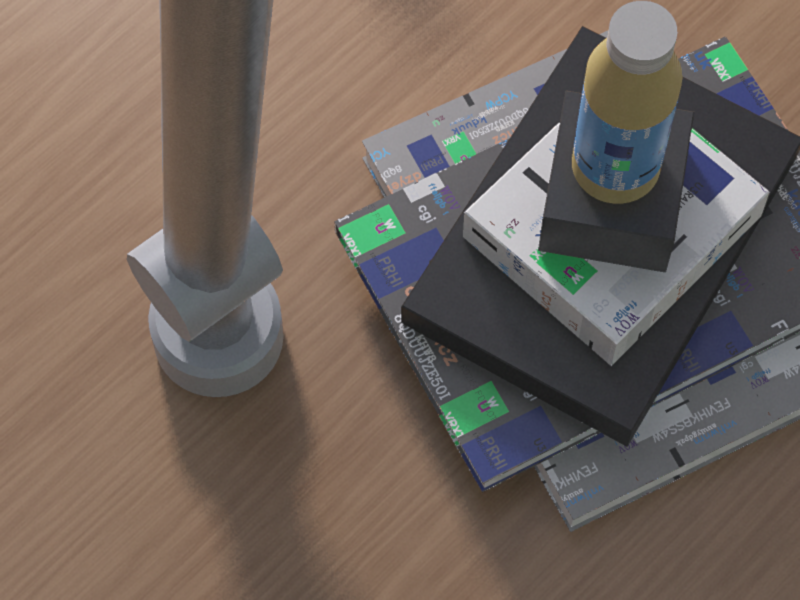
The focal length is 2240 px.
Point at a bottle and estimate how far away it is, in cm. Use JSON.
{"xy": [628, 105], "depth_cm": 100.9}
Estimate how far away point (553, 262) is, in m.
1.129
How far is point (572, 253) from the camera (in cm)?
112.5
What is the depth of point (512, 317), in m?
1.150
